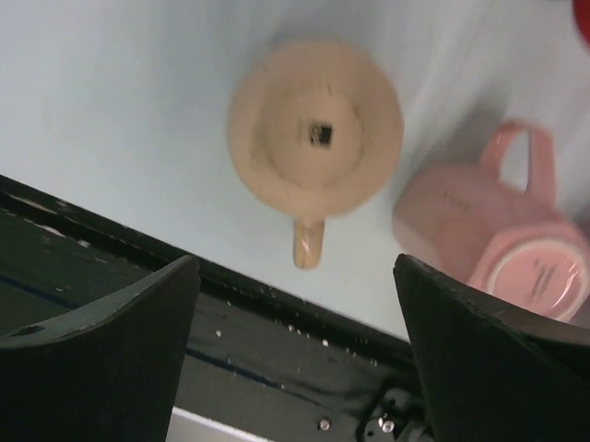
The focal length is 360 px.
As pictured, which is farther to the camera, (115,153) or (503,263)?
(115,153)

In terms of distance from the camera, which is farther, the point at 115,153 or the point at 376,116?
the point at 115,153

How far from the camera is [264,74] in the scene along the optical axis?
0.572ft

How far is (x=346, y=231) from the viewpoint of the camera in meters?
0.28

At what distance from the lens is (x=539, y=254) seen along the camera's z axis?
0.536ft

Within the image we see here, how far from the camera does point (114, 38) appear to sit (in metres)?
0.24

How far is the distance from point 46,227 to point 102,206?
0.05 m

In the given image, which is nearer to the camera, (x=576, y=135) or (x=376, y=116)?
(x=376, y=116)

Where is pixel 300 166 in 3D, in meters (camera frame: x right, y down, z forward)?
(0.000, -0.028, 0.177)

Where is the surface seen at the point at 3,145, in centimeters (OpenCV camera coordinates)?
(-21.9, -5.8, 26.4)

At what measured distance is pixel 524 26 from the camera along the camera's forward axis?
0.767 feet

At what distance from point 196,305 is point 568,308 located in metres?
0.25

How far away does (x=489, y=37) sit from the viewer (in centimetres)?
23.6

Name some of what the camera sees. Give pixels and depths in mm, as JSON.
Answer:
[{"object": "pink mug", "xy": [489, 230], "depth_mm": 170}, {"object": "beige mug", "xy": [315, 124], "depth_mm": 170}]

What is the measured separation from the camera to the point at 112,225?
0.924 ft

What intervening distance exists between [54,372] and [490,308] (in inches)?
3.66

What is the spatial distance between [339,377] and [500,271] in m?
0.20

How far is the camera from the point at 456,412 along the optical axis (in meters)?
0.09
